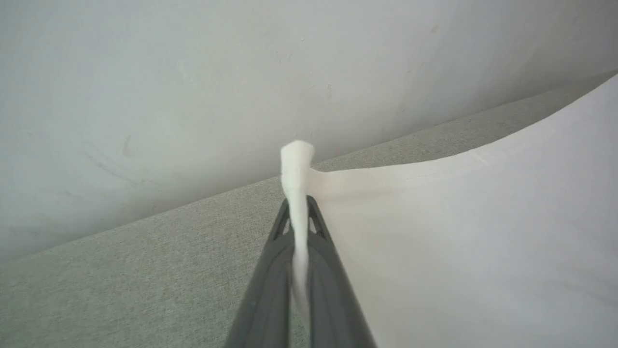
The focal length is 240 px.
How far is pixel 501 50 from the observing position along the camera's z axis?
280 mm

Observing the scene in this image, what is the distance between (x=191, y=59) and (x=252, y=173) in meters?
0.17

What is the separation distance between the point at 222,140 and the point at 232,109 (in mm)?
45

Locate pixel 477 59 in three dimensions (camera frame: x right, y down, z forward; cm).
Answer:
(20.6, -13.2, 28.0)

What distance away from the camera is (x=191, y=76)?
0.670 feet

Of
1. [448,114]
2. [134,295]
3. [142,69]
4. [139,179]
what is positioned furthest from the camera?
[448,114]

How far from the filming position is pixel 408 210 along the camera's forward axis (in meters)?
0.18

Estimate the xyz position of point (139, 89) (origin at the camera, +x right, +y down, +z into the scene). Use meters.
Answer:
(-0.146, -0.068, 0.201)

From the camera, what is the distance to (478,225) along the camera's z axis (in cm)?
17.8

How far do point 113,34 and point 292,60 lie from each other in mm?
138

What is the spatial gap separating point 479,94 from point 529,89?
0.356 ft

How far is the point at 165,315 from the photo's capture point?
147 mm

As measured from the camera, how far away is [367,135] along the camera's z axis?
0.34 m

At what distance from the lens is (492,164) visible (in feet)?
0.70

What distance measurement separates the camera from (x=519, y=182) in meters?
0.20

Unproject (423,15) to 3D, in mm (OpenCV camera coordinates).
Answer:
(109, -144, 217)

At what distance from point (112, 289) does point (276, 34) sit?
0.757ft

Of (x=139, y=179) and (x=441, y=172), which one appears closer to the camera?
(x=441, y=172)

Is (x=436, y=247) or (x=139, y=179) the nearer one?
(x=436, y=247)

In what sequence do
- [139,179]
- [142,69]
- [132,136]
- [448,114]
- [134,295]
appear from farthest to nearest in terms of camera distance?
[448,114]
[139,179]
[132,136]
[142,69]
[134,295]

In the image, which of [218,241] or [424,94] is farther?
[424,94]

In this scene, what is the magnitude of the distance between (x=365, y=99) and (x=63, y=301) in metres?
0.33

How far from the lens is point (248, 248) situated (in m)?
0.17
